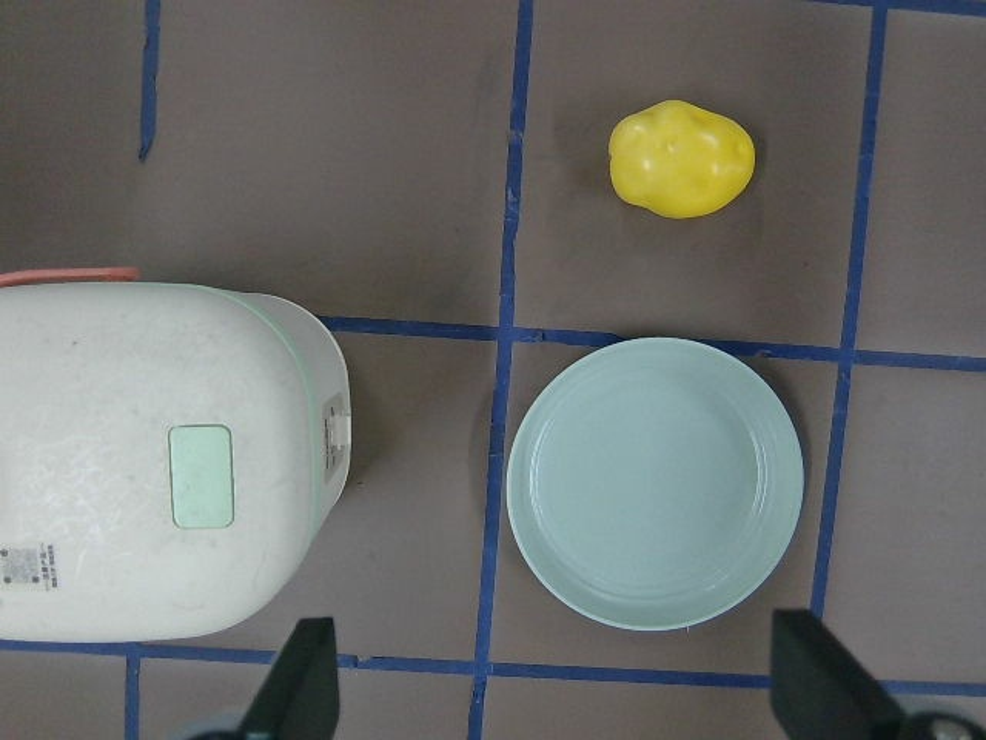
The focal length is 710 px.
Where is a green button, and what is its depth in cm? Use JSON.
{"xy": [201, 447], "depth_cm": 30.5}
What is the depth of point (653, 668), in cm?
51.6
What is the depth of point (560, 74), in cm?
47.8
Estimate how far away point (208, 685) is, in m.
0.51
